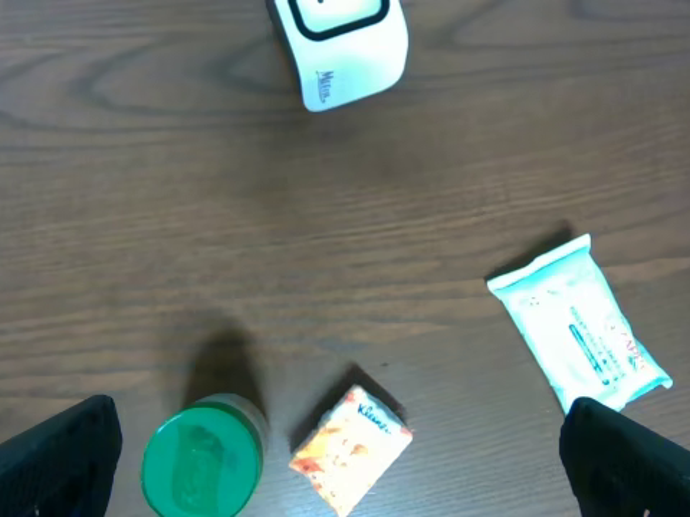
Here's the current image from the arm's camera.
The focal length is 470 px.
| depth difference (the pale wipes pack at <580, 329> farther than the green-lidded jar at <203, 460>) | 9.2cm |
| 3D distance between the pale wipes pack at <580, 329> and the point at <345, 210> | 19.9cm |
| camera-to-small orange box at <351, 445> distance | 31.5cm |
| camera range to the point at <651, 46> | 43.2cm |
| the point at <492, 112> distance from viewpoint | 40.5cm |
